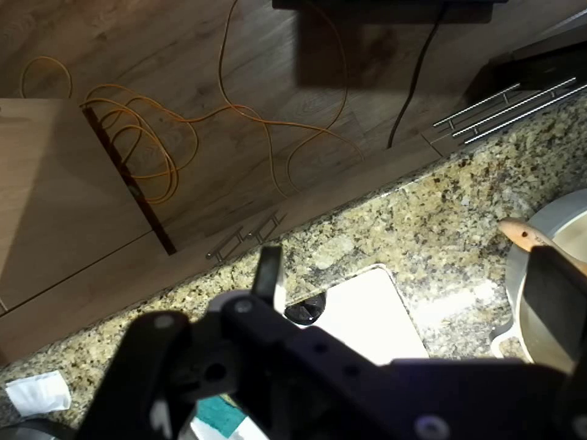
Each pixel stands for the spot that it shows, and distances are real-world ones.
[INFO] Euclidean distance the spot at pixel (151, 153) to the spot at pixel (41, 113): 34 centimeters
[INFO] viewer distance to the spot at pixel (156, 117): 151 centimeters
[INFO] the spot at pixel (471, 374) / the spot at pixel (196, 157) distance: 149 centimeters
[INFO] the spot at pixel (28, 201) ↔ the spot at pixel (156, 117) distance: 53 centimeters
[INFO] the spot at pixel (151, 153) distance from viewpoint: 154 centimeters
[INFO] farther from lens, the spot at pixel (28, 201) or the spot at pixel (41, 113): the spot at pixel (41, 113)
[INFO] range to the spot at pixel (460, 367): 9 centimeters
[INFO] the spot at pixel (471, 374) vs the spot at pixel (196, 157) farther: the spot at pixel (196, 157)
